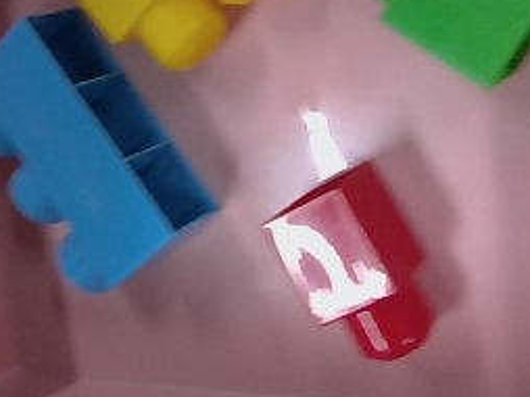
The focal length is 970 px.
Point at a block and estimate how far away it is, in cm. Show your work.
Location: (55, 107)
Opposite edges: (1, 39), (151, 255)
Size in pixels = sqrt((151 - 1)^2 + (255 - 39)^2) = 263 px
Actual size: about 9.4 cm
Depth = focal length * actual size / size in pixels = 970 * 9.4 / 263 = 34.7 cm
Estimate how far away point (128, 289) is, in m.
0.382
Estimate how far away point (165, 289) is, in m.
0.373
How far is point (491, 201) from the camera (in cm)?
30.8
